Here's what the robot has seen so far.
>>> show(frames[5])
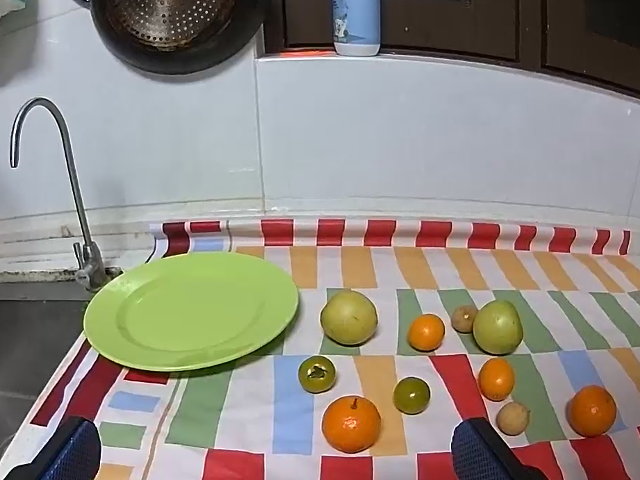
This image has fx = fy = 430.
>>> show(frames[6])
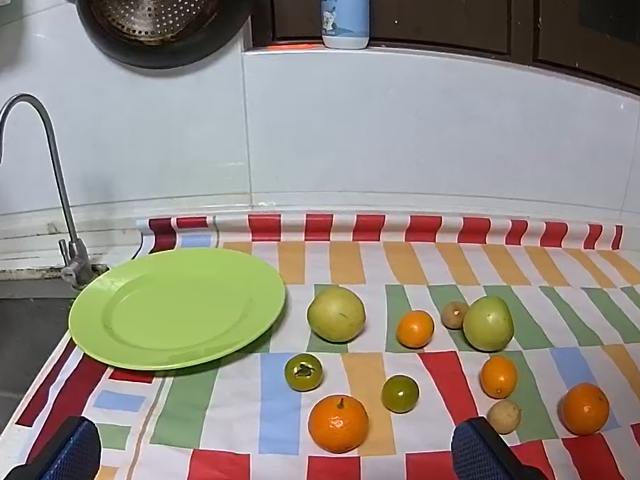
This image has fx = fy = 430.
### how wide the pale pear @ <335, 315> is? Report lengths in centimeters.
About 5.1 cm

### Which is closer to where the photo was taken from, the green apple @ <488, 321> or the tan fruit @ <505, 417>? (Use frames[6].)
The tan fruit

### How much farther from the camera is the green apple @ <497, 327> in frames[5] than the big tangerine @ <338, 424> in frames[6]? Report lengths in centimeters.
7.3 cm

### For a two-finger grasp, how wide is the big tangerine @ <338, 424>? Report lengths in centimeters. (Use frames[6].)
About 4.1 cm

